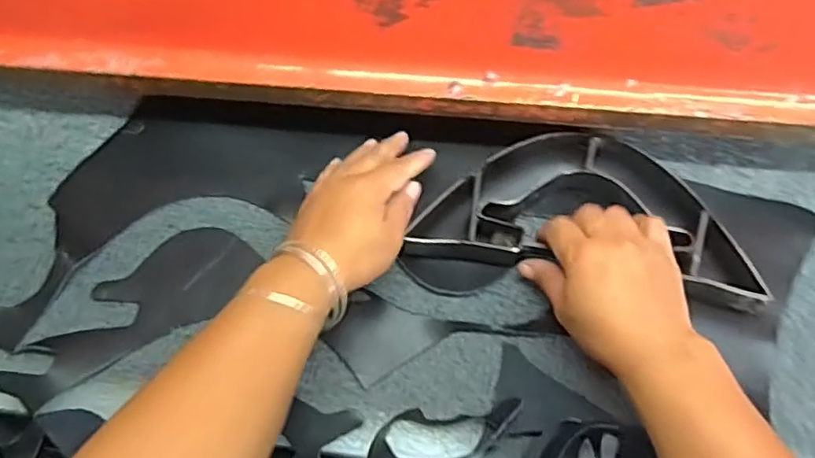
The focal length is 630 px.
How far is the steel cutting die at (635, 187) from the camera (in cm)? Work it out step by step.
Endpoints: (404, 238), (773, 299)
True span: about 29.4 cm
Span in pixels = sqrt((773 - 404)^2 + (299 - 238)^2) = 374 px
Distance = focal length * true span / span in pixels = 630 * 29.4 / 374 = 49.5 cm
